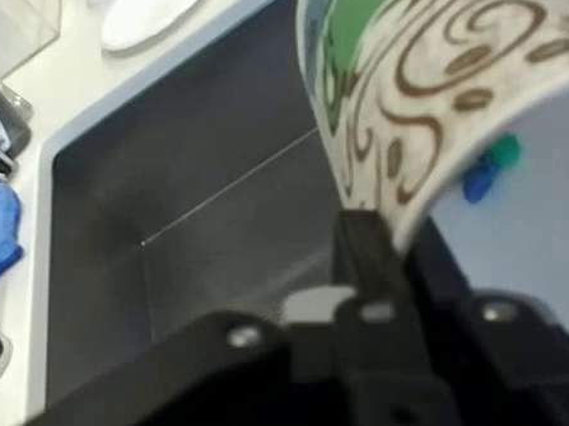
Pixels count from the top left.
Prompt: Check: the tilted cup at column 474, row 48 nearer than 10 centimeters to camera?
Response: no

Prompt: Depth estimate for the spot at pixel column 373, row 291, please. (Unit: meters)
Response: about 0.137 meters

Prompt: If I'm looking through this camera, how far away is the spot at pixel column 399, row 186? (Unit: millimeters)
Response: about 158 millimeters

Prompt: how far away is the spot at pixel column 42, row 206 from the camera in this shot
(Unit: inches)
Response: about 32.8 inches

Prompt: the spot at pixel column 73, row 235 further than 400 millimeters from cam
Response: yes

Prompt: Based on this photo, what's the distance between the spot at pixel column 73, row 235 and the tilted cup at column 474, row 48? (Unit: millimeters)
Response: about 745 millimeters

